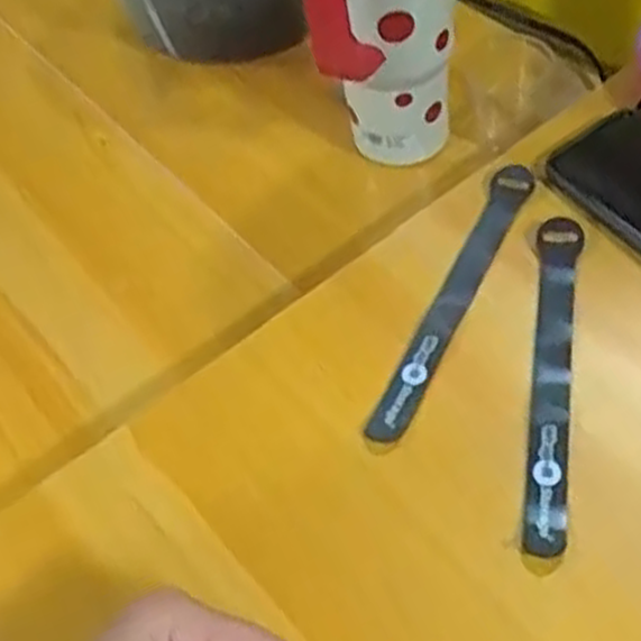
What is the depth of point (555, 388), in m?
0.446
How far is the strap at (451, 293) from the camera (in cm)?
48.7
